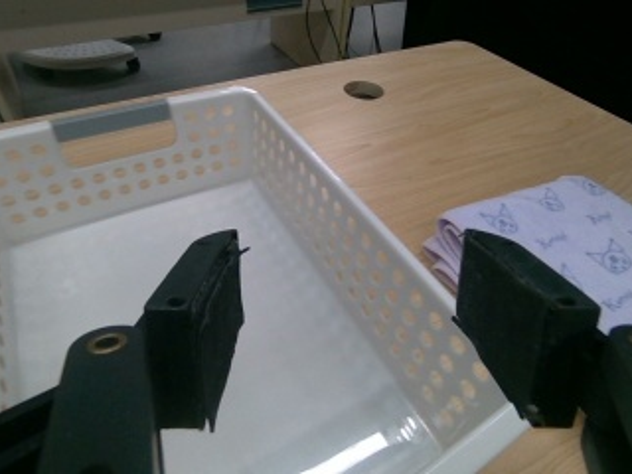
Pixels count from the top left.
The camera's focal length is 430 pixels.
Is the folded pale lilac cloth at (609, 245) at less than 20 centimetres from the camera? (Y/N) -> N
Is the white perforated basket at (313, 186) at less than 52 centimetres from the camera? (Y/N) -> Y
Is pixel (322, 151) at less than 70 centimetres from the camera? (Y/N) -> Y
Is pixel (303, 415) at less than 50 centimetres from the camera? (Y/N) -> Y
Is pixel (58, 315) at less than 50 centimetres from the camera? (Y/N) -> Y
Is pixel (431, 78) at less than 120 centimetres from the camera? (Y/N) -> Y
